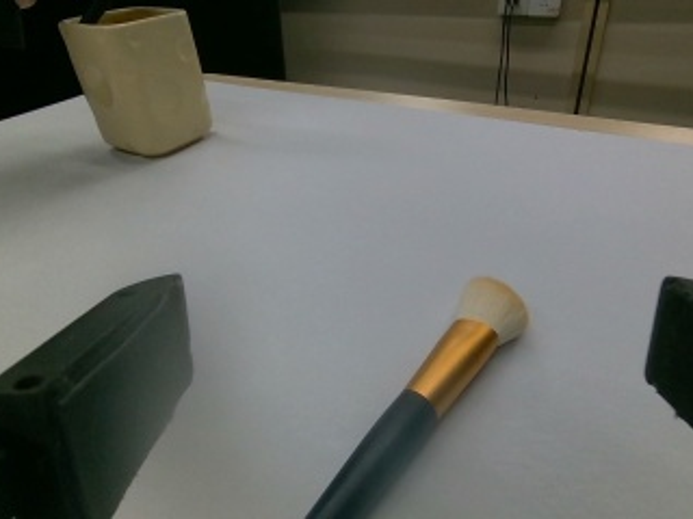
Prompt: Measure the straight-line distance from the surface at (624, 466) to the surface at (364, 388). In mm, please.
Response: 99

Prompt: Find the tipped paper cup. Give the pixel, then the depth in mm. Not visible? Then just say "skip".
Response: skip

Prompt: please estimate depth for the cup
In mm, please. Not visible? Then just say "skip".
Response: 383

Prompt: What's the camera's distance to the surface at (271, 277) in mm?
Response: 266

